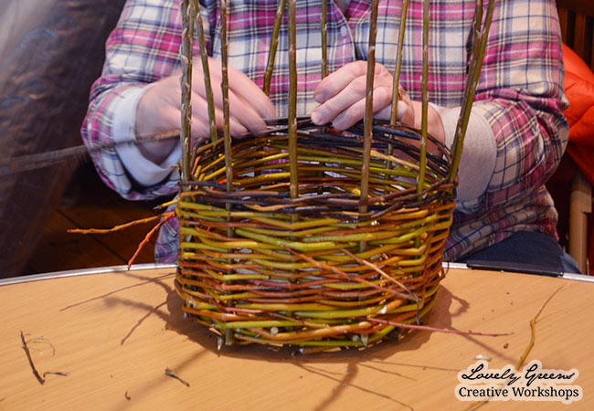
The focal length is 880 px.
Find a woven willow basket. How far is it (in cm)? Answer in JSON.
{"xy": [313, 239], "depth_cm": 72.0}
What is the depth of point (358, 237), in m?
0.720
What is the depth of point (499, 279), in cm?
90.9
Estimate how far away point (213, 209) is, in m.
0.739
